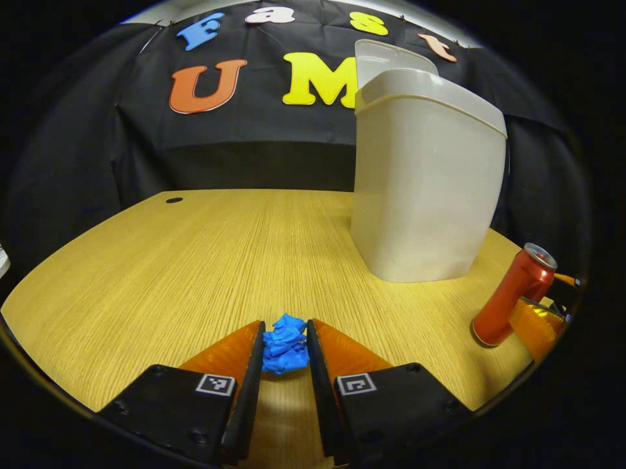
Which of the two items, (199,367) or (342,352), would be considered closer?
(199,367)

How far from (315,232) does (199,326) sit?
0.818 ft

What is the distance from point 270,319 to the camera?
0.171m

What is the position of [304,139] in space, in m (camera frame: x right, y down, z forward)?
(-0.018, -0.341, 0.598)

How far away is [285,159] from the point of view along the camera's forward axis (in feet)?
2.009

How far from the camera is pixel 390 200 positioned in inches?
7.95

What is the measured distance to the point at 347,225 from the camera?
0.396m

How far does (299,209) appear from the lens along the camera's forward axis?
472 mm

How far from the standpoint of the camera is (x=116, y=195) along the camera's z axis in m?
0.510

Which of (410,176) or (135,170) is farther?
(135,170)

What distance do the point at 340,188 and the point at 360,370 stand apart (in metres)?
0.645

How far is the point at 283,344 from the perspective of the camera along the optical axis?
0.374 ft

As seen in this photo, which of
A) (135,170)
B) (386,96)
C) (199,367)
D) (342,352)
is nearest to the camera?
(199,367)

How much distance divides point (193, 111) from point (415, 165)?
698 mm

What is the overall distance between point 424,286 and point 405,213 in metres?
0.113

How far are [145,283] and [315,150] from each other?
23.64 inches

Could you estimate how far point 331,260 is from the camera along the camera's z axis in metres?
0.275

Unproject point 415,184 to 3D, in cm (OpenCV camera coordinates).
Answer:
(10.0, -5.5, 18.0)

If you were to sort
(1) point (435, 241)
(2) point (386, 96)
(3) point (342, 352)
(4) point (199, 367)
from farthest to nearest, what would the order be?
(1) point (435, 241) > (2) point (386, 96) > (3) point (342, 352) > (4) point (199, 367)

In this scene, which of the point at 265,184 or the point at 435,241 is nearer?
the point at 435,241

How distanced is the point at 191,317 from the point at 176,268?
0.324 feet

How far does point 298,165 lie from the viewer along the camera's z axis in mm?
625

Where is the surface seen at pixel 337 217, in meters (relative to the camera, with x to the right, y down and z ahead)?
(0.052, -0.041, 0.437)
